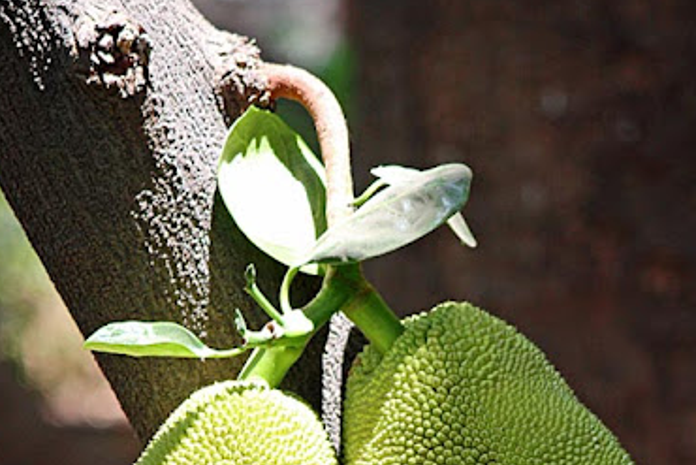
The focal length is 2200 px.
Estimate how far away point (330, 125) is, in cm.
147.8
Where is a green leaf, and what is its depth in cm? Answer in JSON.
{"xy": [395, 213], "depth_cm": 140.5}
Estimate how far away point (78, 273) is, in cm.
148.9
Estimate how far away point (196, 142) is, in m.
1.484
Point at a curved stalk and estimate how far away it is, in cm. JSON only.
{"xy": [324, 130], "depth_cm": 148.2}
